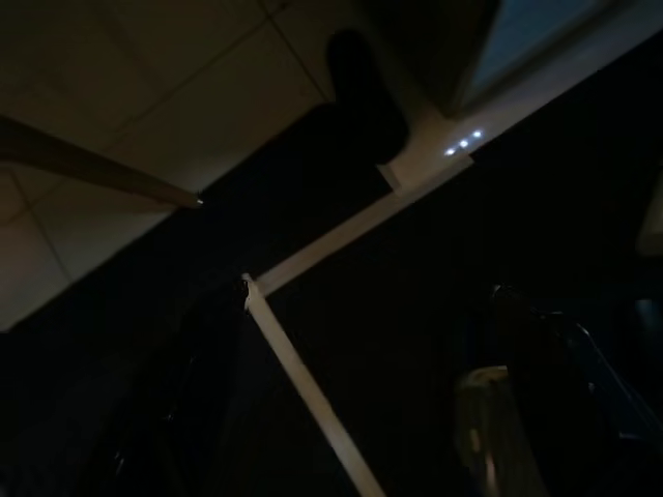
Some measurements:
1. How far is the surface at (437,283) from where the picture was taken?
a: 66 cm b: 43 cm
a
2. depth of the surface at (208,168)
a: 73 cm b: 103 cm c: 147 cm
a
3. Let me check the distance from the surface at (437,283) to the surface at (291,402).
a: 30 cm b: 66 cm
a
4. how far apart the surface at (284,420) and the surface at (208,244)
a: 55 cm b: 32 cm
b
